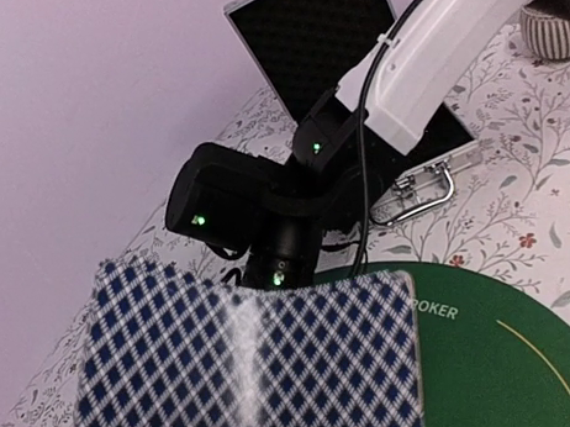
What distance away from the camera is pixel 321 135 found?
30.1 centimetres

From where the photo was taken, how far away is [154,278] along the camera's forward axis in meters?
0.071

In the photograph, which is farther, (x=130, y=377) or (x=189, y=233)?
(x=189, y=233)

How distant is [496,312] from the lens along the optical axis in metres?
0.326

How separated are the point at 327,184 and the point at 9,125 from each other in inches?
19.18

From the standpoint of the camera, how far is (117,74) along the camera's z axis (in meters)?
0.633

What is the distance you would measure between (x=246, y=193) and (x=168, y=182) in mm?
482

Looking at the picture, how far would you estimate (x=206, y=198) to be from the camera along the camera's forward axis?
0.281 m

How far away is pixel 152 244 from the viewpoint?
64.3cm

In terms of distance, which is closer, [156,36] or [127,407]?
[127,407]

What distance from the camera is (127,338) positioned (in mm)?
64

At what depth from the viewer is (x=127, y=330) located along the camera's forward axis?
0.065m

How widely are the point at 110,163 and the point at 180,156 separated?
144mm

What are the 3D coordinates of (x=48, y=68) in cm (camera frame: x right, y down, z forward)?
(-35.3, -22.5, 54.1)

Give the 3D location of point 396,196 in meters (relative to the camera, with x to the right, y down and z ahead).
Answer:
(0.128, -0.019, 0.472)

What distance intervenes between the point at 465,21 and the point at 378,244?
25.5 cm

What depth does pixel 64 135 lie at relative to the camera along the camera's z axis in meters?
0.576

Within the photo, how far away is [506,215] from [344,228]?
0.658 ft

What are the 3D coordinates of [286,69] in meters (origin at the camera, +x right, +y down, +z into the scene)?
(0.005, -0.200, 0.563)

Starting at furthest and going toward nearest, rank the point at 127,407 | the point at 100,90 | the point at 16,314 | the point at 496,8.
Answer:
the point at 100,90 > the point at 16,314 > the point at 496,8 > the point at 127,407

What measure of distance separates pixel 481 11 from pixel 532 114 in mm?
284

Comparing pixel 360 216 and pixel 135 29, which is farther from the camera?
pixel 135 29

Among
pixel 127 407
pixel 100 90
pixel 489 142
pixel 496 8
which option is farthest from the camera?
pixel 100 90
